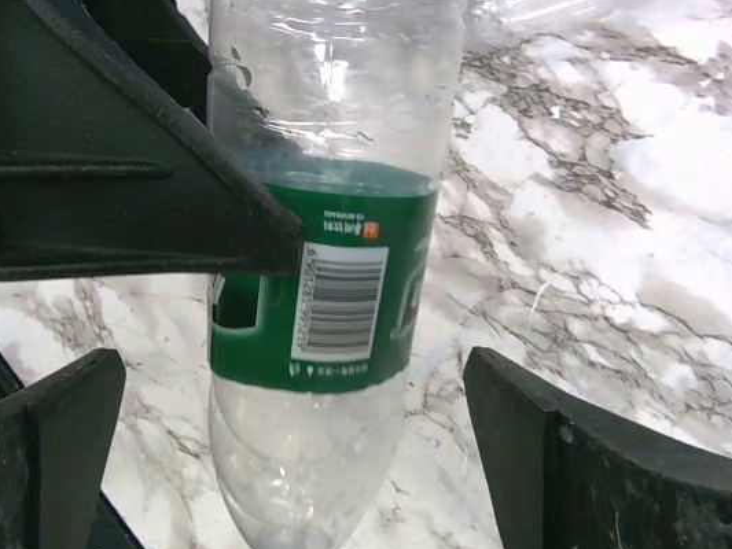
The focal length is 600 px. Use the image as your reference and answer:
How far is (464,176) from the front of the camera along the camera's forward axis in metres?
0.397

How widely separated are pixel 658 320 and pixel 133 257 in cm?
31.9

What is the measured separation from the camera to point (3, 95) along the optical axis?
0.398ft

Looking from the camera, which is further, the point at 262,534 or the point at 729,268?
the point at 729,268

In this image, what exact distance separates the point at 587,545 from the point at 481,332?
0.292m

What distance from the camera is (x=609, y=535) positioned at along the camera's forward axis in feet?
0.267

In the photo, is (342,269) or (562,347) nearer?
(342,269)

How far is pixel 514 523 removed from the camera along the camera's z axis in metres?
0.118

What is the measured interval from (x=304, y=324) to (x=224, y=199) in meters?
0.037

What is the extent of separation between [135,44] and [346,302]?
11.3 centimetres

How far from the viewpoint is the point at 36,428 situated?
3.83 inches

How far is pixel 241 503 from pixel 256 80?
0.123m

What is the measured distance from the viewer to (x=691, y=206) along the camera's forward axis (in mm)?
368

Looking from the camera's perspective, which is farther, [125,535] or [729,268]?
[125,535]

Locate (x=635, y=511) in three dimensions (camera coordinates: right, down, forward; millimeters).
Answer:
(33, 29, 75)

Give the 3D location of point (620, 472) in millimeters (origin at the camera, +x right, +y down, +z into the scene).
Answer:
(32, 26, 79)

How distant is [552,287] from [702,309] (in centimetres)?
8.2

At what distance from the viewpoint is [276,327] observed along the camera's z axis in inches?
5.84

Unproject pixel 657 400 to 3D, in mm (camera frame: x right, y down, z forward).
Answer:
(166, 72, 352)

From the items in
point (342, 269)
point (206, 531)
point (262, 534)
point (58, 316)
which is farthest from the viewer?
point (58, 316)

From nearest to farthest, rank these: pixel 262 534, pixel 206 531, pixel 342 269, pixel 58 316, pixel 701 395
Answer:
pixel 342 269 < pixel 262 534 < pixel 701 395 < pixel 206 531 < pixel 58 316

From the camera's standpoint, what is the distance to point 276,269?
0.140 meters

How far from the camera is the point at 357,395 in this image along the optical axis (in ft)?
0.526
